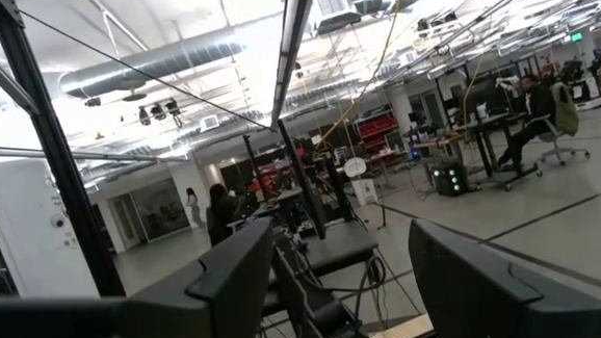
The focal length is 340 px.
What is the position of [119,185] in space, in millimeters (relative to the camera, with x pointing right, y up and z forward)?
(-2737, -253, 5145)

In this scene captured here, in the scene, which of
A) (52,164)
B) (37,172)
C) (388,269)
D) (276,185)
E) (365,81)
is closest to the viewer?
(52,164)

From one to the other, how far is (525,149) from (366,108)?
100.90 inches

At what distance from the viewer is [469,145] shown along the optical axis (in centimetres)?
526.2

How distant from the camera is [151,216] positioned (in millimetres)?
5149

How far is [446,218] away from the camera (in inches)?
158.36

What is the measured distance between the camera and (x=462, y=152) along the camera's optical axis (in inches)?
209.90

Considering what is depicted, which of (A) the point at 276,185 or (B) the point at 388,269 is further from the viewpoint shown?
(A) the point at 276,185

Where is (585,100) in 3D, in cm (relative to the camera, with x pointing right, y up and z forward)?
(447.3, 107.5, 512.8)

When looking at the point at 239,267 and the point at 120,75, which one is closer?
the point at 239,267

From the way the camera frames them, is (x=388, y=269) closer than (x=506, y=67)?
Yes

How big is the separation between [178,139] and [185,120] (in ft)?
1.046

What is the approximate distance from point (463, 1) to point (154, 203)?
17.758 ft

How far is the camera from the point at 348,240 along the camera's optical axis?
1.406 m

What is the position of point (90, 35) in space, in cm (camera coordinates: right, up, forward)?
(-195.8, 124.4, 320.4)

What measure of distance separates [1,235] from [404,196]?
5246 millimetres

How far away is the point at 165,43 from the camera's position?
3.781 metres

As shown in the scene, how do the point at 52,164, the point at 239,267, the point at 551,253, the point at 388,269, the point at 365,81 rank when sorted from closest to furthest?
the point at 239,267 < the point at 52,164 < the point at 551,253 < the point at 388,269 < the point at 365,81

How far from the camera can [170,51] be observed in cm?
346.1

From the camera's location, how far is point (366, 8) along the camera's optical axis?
367.2 cm

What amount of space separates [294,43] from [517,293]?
307.1 cm

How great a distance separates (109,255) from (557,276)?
275.1 centimetres

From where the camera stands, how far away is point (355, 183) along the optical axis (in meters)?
5.785
